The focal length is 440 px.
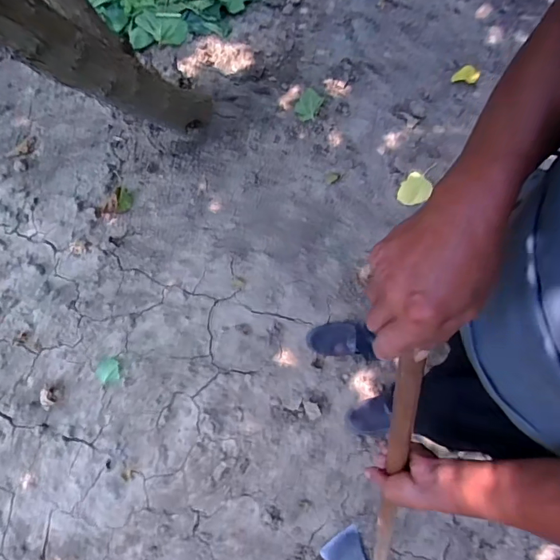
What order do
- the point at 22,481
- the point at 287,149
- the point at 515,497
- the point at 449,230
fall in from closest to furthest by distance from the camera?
the point at 449,230 < the point at 515,497 < the point at 22,481 < the point at 287,149

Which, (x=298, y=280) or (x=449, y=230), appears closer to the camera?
(x=449, y=230)

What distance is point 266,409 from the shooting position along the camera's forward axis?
4.252 feet

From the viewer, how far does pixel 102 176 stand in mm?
1520

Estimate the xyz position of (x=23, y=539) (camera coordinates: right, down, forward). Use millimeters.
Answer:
(-698, 706, 1211)

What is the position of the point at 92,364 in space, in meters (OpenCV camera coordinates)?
(-0.560, 0.252, 1.328)

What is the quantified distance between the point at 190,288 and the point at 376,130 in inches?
34.60

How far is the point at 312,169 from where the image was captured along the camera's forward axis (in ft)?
5.118

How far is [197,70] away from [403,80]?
0.788 metres

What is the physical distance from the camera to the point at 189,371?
131.5 cm

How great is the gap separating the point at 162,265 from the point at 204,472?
2.082 ft

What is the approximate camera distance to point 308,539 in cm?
122.0

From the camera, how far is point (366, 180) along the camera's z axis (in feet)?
5.101

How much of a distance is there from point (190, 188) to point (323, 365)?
74.4 cm

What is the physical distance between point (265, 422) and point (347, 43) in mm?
1471

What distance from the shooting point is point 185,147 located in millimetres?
1549

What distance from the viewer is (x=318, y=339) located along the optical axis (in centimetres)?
128.6

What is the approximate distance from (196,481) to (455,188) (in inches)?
46.15

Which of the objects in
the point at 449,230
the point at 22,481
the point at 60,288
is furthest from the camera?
the point at 60,288

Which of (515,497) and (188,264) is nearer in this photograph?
(515,497)

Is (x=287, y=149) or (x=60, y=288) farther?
(x=287, y=149)

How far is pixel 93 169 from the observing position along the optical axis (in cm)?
152.8

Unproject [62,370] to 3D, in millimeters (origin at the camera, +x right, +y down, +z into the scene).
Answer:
(-650, 270, 1329)
